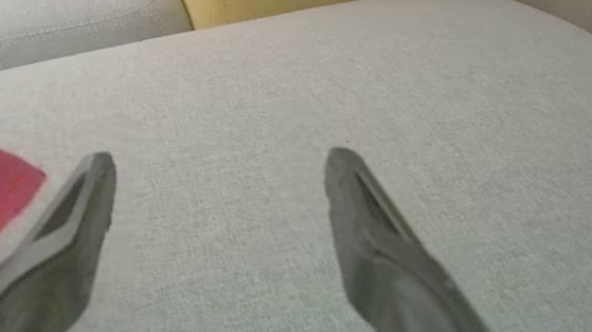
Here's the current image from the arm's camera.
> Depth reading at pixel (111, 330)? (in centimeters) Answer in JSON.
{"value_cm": 22}
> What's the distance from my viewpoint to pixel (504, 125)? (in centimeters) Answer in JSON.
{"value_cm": 32}
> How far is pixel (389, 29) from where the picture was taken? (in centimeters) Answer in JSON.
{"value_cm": 43}
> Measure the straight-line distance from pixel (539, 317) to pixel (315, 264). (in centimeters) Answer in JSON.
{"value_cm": 9}
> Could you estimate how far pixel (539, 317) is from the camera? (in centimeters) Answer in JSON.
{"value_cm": 23}
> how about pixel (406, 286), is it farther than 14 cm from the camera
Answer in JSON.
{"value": false}
